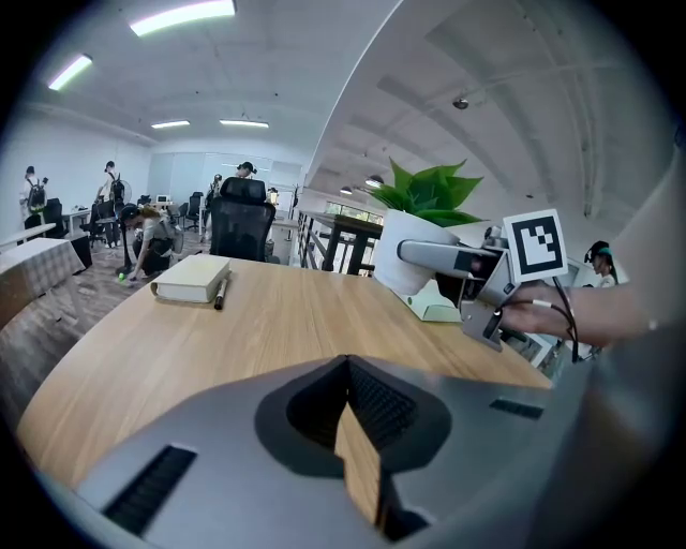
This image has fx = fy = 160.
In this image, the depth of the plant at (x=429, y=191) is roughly 0.17 m.
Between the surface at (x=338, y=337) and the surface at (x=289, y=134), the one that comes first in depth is the surface at (x=338, y=337).
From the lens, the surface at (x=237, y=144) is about 3.28 m away.
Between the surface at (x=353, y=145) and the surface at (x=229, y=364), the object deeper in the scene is the surface at (x=353, y=145).
